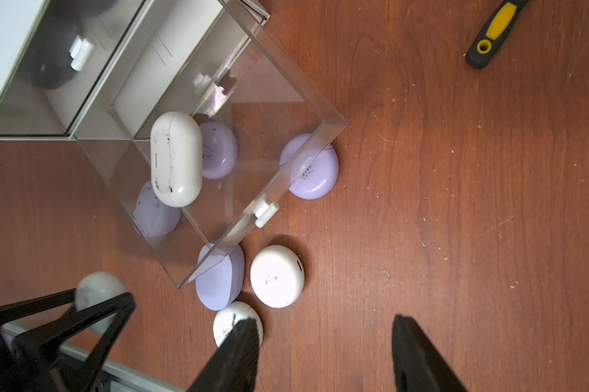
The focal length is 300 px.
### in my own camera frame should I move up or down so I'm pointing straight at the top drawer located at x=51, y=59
Judging by the wrist camera, the tool tip reaches alignment with the top drawer located at x=51, y=59 by moving up.

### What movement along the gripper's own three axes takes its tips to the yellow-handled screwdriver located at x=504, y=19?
The gripper-frame move from the fingertips to the yellow-handled screwdriver located at x=504, y=19 is 10.8 cm right, 8.0 cm up and 14.5 cm forward.

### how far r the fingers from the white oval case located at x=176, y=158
The white oval case located at x=176, y=158 sits 17.1 cm from the gripper's fingertips.

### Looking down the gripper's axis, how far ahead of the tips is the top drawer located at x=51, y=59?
The remaining forward travel before the fingers are even with the top drawer located at x=51, y=59 is 11.6 cm.

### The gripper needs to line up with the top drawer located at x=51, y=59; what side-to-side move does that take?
Centering the tool tip on the top drawer located at x=51, y=59 calls for a sideways translation of 16.0 cm left.

